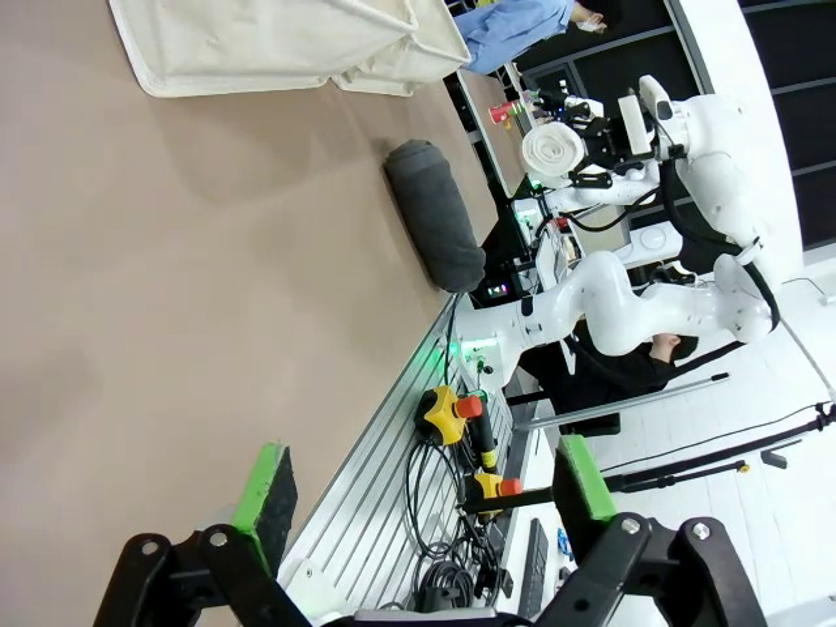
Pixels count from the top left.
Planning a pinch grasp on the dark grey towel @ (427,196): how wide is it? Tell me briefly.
Looks like 7.8 cm.

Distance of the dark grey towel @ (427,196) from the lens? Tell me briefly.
Depth: 58.2 cm.

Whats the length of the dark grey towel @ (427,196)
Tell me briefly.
Best guess, 21.2 cm.

